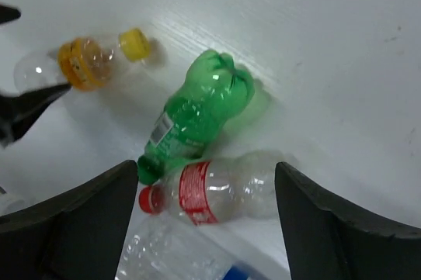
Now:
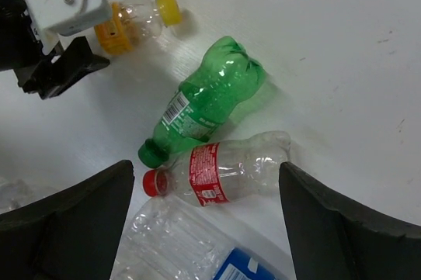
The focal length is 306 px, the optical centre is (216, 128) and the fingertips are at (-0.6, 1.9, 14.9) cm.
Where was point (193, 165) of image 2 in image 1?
[182, 188]
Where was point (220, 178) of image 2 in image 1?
[210, 202]
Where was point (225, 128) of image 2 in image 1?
[218, 143]
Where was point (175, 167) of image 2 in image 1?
[167, 187]
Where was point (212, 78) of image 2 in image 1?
[194, 98]
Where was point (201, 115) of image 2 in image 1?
[187, 137]
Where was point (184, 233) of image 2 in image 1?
[179, 253]
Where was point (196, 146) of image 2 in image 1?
[187, 164]
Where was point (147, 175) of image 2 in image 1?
[142, 193]
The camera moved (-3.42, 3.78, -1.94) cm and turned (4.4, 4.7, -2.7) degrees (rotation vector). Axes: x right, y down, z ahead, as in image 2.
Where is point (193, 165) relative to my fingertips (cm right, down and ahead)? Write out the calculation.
Match in image 1: (182, 188)
Lens distortion: small
Corrected for the turn = (182, 188) rotated by (-4.4, -4.7, 2.7) degrees = (152, 211)
Disparity in y = 211 − 165 = 46 px
Pixels from centre = 211 − 128 = 83 px
Depth = (focal length × move down − pixels from centre × move ahead) / disparity = (306 × 3.78 − 83 × (-1.94)) / 46 = (1156.68 − (-161.02)) / 46 = 1317.7 / 46 = 28.6 cm
Right of the camera = (x − centre x) × depth / focal length = (193 − 216) × 28.6 / 306 = -2.1 cm
Down from the camera = (y − centre y) × depth / focal length = (165 − 128) × 28.6 / 306 = 3.5 cm
Offset = (right, down, depth) − fingertips = (-2.1, 3.5, 28.6) − (-0.6, 1.9, 14.9) = (-1.5, 1.6, 13.7) cm
Between the fingers? no
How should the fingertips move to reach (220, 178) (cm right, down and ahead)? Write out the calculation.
Match in image 1: (210, 202)
Lens distortion: small
Corrected for the turn = (210, 202) rotated by (-4.4, -4.7, 2.7) degrees = (180, 227)
Disparity in y = 227 − 178 = 49 px
Pixels from centre = 227 − 128 = 99 px
Depth = (focal length × move down − pixels from centre × move ahead) / disparity = (306 × 3.78 − 99 × (-1.94)) / 49 = (1156.68 − (-192.06)) / 49 = 1348.74 / 49 = 27.5 cm
Right of the camera = (x − centre x) × depth / focal length = (220 − 216) × 27.5 / 306 = 0.4 cm
Down from the camera = (y − centre y) × depth / focal length = (178 − 128) × 27.5 / 306 = 4.5 cm
Offset = (right, down, depth) − fingertips = (0.4, 4.5, 27.5) − (-0.6, 1.9, 14.9) = (1.0, 2.6, 12.6) cm
Between the fingers? no
